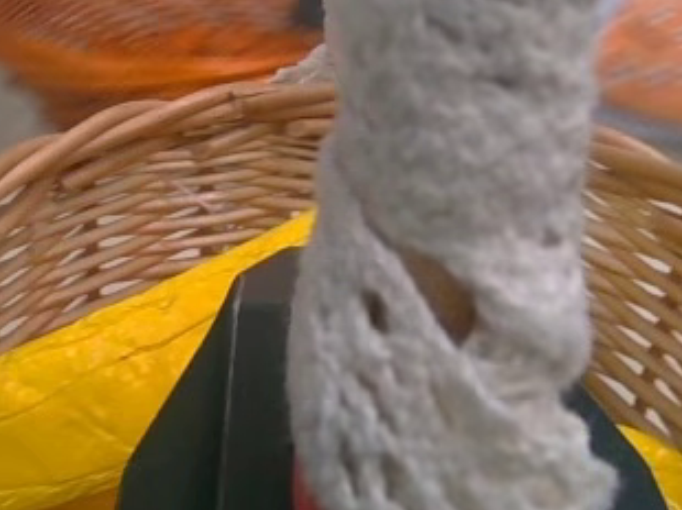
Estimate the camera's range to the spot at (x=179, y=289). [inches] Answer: It's roughly 8.0 inches from the lens.
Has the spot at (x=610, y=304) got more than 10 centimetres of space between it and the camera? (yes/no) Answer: yes
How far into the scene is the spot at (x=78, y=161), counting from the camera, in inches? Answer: Close to 9.6 inches.
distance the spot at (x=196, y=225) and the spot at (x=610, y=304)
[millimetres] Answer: It's about 127 millimetres.
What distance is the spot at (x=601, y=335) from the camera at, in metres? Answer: It's 0.255 metres away.
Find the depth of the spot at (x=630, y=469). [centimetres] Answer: I'd estimate 7.0 centimetres.
